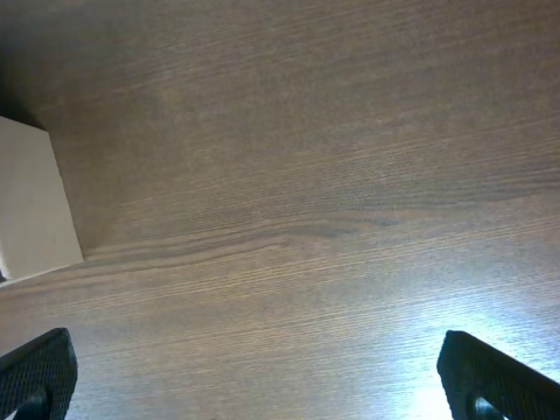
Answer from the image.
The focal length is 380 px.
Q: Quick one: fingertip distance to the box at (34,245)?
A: 28.7 cm
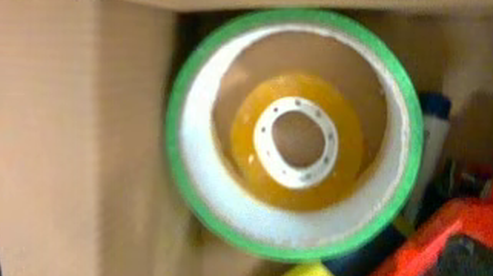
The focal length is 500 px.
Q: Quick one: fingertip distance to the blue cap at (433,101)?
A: 14.2 cm
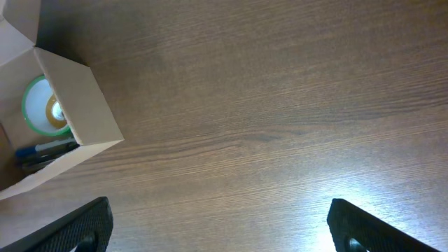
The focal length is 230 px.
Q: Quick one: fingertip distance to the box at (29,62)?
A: 35.1 cm
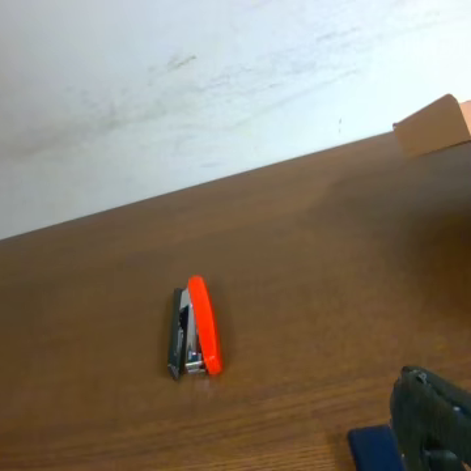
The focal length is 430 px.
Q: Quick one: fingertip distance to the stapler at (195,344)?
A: 24.3 cm
